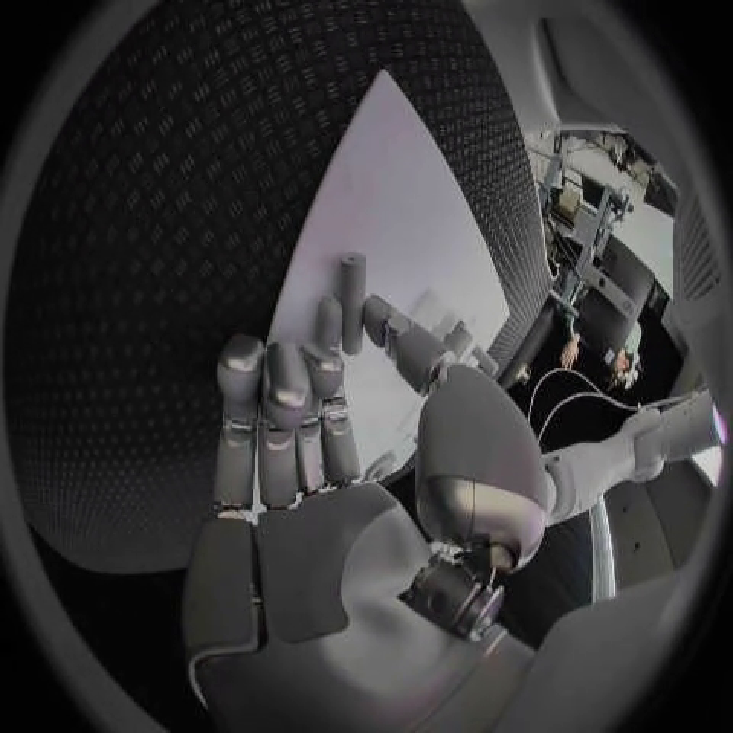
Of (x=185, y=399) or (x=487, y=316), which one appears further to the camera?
(x=487, y=316)

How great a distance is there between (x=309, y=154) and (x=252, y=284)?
2.37 inches

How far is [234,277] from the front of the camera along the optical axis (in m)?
0.09

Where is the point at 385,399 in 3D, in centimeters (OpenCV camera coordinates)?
(2.7, 3.0, 22.8)

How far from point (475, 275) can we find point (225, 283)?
0.23 metres

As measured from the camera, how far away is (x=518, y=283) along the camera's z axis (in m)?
0.30

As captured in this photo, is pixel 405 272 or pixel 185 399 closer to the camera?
pixel 185 399

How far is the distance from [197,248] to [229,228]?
1.7 centimetres

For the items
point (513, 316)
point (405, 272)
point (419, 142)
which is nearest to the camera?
point (419, 142)

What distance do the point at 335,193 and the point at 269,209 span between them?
0.03 metres

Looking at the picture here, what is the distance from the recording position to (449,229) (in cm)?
14.6

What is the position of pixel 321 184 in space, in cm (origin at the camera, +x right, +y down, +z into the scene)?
(-2.0, -7.2, 8.6)

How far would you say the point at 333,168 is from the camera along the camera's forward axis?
8.3cm

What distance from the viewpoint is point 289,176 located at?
7.8 centimetres

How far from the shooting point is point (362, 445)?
10.56 inches

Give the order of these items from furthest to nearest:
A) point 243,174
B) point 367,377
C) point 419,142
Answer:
point 367,377 → point 419,142 → point 243,174

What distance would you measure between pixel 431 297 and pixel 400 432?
0.652 ft

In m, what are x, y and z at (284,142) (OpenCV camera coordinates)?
(-0.034, -0.080, 0.068)

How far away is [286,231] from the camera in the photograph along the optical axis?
0.09 meters

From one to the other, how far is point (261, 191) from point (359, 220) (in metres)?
0.06

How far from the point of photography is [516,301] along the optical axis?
0.34 m

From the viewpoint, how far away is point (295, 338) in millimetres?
127

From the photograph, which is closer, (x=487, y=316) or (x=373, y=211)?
(x=373, y=211)
